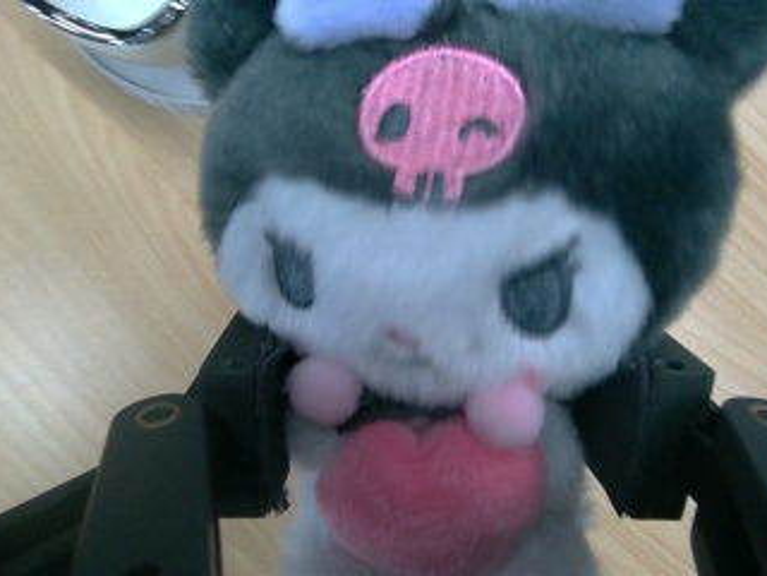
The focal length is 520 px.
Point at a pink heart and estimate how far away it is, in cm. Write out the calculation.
Pixel: (430, 498)
Opposite edges: (319, 496), (542, 496)
Apparent size = 542 - 319 = 223 px
Real size ≈ 3.1 cm
Distance from the camera = focal length × real size / apparent size = 520 × 3.1 / 223 = 7.2 cm
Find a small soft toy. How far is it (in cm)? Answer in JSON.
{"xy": [470, 154], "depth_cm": 6.2}
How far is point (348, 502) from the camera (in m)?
0.071
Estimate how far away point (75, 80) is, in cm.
25.6
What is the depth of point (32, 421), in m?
0.250
